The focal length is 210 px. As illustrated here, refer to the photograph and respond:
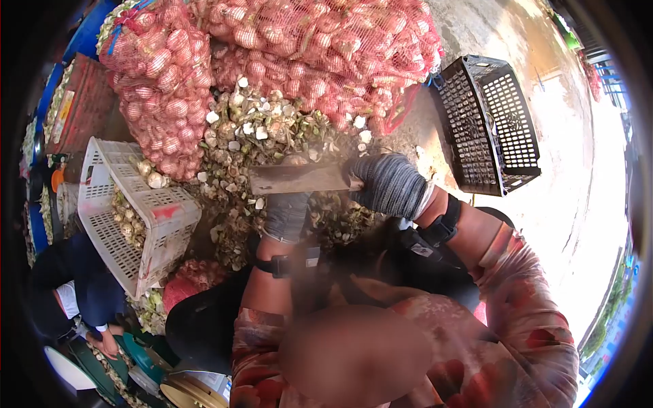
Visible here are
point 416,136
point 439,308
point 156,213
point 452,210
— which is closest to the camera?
point 439,308

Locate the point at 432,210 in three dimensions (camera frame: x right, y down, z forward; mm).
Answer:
(139, 3, 255)

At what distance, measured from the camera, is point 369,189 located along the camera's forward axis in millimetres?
281

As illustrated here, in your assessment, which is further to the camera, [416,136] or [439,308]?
[416,136]

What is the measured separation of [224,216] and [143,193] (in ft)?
0.977

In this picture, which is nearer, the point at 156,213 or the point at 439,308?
the point at 439,308

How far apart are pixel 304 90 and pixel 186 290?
708 millimetres

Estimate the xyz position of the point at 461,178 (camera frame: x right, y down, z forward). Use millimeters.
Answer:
(474, -104, 632)

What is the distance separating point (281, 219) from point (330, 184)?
87 millimetres

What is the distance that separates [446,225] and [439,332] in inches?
5.40

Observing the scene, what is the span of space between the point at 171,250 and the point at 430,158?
943mm

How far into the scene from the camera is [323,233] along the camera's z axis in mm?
621

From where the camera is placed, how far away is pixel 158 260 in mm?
494

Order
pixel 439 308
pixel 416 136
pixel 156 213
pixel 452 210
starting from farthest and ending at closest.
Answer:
pixel 416 136 → pixel 156 213 → pixel 452 210 → pixel 439 308

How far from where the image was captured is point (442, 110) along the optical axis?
1.963 ft

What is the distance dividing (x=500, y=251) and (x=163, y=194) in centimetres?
82.8

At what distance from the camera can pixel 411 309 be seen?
0.737 ft

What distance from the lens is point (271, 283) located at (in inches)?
11.54

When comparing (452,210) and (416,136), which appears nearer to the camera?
(452,210)

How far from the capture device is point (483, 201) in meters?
0.655

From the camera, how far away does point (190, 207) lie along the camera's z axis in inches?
24.03

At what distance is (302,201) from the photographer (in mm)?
300

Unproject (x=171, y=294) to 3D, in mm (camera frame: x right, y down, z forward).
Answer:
(-497, 274, 481)
